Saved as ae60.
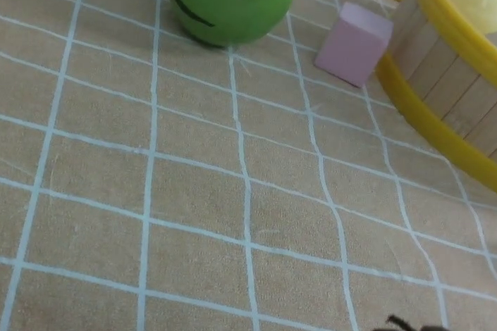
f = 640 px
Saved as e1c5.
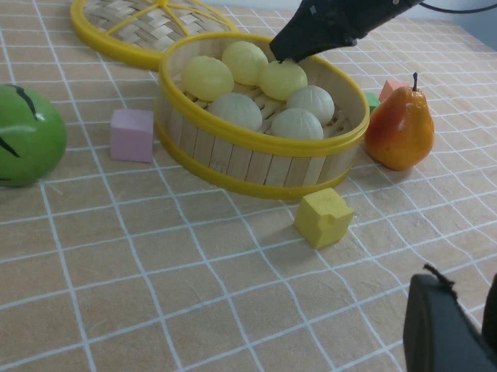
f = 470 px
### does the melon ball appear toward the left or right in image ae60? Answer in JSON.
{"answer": "right"}

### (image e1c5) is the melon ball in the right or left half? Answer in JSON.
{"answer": "left"}

